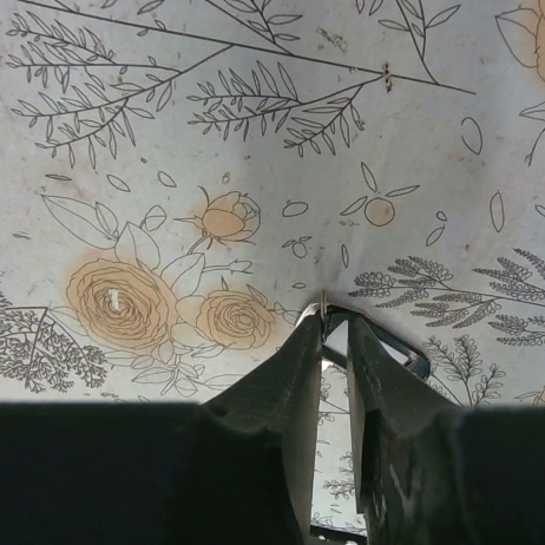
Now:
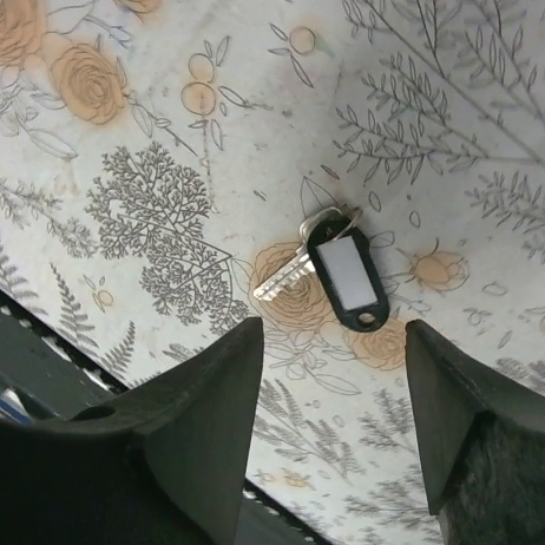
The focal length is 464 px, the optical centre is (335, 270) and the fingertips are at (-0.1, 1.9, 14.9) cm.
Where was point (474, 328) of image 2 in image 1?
[307, 260]
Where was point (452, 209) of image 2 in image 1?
[190, 148]
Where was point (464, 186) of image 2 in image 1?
[183, 118]
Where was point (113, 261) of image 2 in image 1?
out of view
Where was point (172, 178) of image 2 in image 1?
out of view
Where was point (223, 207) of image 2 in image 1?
[2, 265]
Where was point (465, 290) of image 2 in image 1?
[267, 226]
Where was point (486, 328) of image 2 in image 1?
[318, 254]
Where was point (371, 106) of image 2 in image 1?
[38, 88]
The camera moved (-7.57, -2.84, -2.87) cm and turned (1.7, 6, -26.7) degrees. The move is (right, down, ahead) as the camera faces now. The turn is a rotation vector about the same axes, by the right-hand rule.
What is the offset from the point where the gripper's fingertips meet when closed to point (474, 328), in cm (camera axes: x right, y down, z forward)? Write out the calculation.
In image 1: (307, 260)
Lens distortion: small
With the camera's turn undone = (307, 260) rotated by (-1.7, -6, 26.7) degrees = (264, 250)
Disparity in x = 264 - 474 = -210 px
Pixels from centre = 264 - 335 = -71 px
Depth = (focal length * move right - pixels from centre * move ahead) / disparity = (464 * (-7.57) - (-71) * (-2.87)) / (-210) = (-3512.48 - 203.77) / (-210) = -3716.25 / (-210) = 17.7 cm
Right of the camera = (x - centre x) * depth / focal length = (474 - 335) * 17.7 / 464 = 5.3 cm
Down from the camera = (y - centre y) * depth / focal length = (328 - 270) * 17.7 / 464 = 2.2 cm
From the fingertips = (right, down, depth) - fingertips = (5.3, 2.2, 17.7) - (-0.1, 1.9, 14.9) = (5.4, 0.3, 2.8) cm
Would the fingertips close on that exact spot? no
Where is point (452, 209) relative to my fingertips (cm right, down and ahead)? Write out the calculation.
In image 1: (190, 148)
Lens distortion: small
With the camera's turn undone = (190, 148) rotated by (-1.7, -6, 26.7) degrees = (208, 94)
Disparity in x = 208 - 452 = -244 px
Pixels from centre = 208 - 335 = -127 px
Depth = (focal length * move right - pixels from centre * move ahead) / disparity = (464 * (-7.57) - (-127) * (-2.87)) / (-244) = (-3512.48 - 364.49) / (-244) = -3876.97 / (-244) = 15.9 cm
Right of the camera = (x - centre x) * depth / focal length = (452 - 335) * 15.9 / 464 = 4.0 cm
Down from the camera = (y - centre y) * depth / focal length = (209 - 270) * 15.9 / 464 = -2.1 cm
From the fingertips = (right, down, depth) - fingertips = (4.0, -2.1, 15.9) - (-0.1, 1.9, 14.9) = (4.1, -4.0, 1.0) cm
Would the fingertips close on that exact spot? no
